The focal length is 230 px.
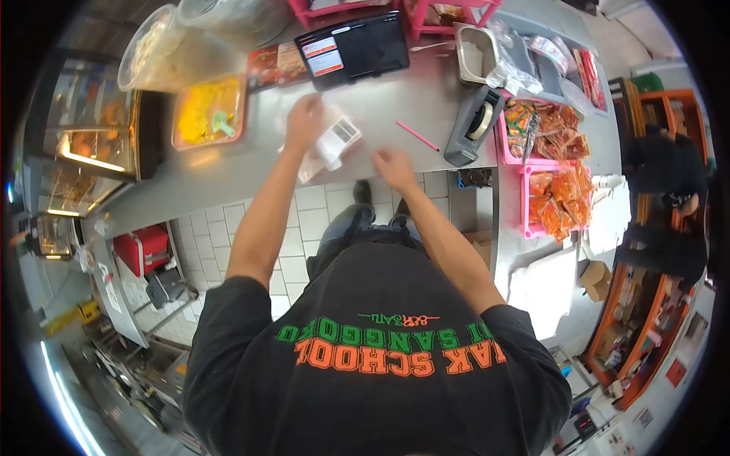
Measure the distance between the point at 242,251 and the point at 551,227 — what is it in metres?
0.72

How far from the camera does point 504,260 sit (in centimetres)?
59.4

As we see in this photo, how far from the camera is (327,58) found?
430 mm

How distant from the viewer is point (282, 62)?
0.48 metres

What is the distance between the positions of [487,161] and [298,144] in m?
0.46

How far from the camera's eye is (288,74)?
0.49 m

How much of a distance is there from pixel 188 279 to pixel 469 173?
77.71 inches

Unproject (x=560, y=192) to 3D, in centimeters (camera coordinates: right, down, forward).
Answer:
(52.9, -9.9, 47.2)

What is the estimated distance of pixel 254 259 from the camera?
0.31 m

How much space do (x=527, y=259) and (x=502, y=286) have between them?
0.12 metres

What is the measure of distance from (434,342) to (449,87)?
0.62 meters

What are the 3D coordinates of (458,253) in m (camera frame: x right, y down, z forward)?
(0.164, 0.047, 0.396)

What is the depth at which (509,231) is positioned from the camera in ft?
1.89

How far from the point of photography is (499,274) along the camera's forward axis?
60.3 cm

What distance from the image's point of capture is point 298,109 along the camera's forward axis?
0.40m

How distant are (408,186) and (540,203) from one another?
0.41 m

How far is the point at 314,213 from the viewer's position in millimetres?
1417

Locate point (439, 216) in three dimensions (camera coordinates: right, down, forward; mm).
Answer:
(137, -22, 426)
